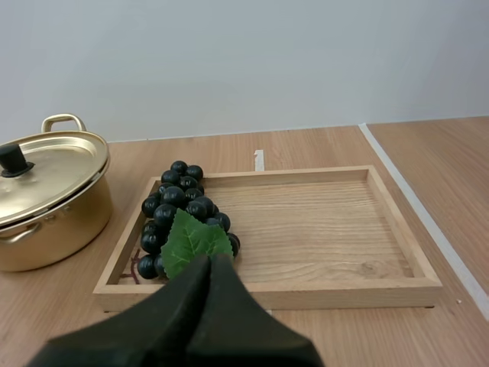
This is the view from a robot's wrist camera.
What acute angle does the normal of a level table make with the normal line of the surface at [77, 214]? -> 77°
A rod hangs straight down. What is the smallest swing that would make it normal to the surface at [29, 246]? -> 77°
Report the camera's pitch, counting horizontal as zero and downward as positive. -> 36°
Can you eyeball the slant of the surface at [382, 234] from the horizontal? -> 1°
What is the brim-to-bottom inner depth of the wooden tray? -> 16 mm
